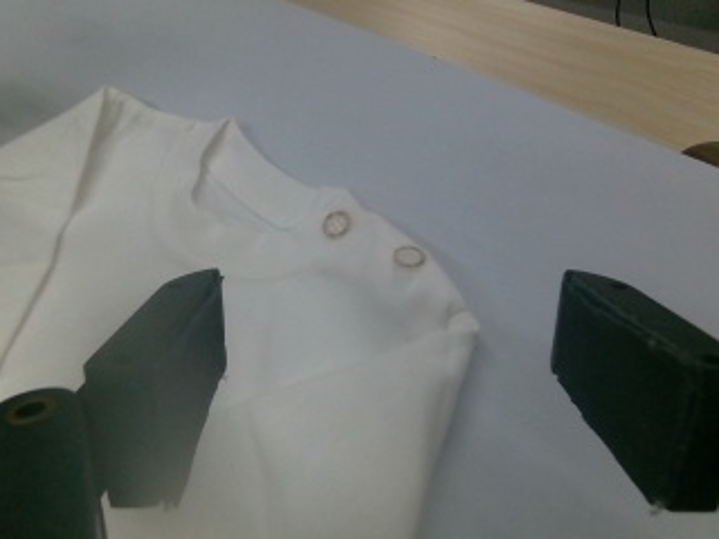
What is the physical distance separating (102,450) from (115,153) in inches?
8.85

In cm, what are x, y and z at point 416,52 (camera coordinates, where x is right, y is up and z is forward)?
(3.2, 12.0, 27.0)

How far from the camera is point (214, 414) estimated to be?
0.173 m

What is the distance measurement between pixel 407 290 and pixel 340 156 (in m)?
0.080

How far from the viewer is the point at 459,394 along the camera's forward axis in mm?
164

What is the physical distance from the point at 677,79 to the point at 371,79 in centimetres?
16.3

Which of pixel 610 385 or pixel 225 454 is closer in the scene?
pixel 610 385

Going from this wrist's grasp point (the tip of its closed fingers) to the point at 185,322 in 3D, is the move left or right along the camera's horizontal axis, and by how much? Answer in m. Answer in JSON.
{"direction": "left", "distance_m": 0.034}

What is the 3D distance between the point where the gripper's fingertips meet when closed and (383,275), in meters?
0.080

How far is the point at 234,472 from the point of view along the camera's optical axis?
6.33 inches

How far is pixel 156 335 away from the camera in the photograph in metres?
0.072

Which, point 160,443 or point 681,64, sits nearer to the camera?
point 160,443

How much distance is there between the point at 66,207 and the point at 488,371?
8.36 inches

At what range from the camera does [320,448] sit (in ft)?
0.528

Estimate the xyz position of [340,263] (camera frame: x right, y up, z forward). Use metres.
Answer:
(-0.008, 0.002, 0.198)

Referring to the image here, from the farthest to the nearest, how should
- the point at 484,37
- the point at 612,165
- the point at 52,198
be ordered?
the point at 484,37 → the point at 52,198 → the point at 612,165

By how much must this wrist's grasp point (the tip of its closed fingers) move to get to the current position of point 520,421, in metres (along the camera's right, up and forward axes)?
(0.046, -0.042, 0.044)

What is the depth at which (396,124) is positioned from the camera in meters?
0.237

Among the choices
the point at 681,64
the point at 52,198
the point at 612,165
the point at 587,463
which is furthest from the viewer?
the point at 681,64

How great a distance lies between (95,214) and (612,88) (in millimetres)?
277

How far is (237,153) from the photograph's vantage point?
242mm

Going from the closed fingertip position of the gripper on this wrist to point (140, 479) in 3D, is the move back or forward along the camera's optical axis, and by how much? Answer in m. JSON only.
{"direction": "back", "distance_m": 0.044}

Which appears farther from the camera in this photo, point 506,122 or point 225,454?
point 506,122

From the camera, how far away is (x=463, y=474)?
5.92 inches

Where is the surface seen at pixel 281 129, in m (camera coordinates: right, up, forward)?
(-0.039, 0.071, 0.246)

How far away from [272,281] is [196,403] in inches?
4.68

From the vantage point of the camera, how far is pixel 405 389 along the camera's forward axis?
0.548 feet
